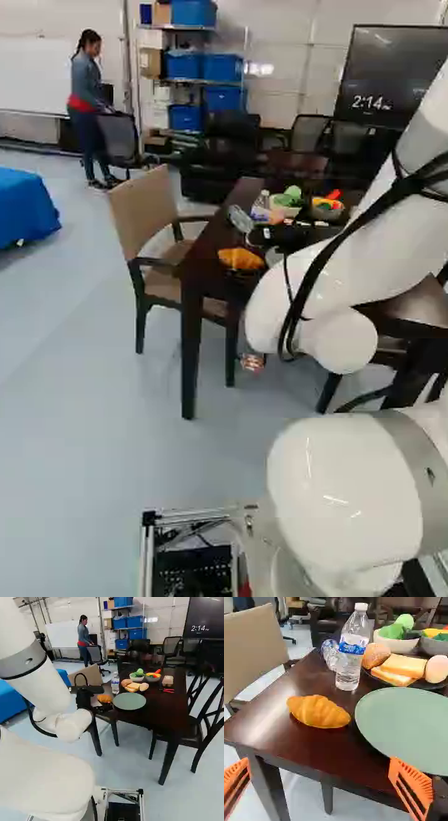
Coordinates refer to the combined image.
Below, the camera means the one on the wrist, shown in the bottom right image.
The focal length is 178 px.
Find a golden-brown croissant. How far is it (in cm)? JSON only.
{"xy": [318, 711], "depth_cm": 34.8}
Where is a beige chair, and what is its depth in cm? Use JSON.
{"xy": [235, 652], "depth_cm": 73.6}
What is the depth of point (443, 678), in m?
0.485
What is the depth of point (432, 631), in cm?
66.4
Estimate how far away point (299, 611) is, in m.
3.478
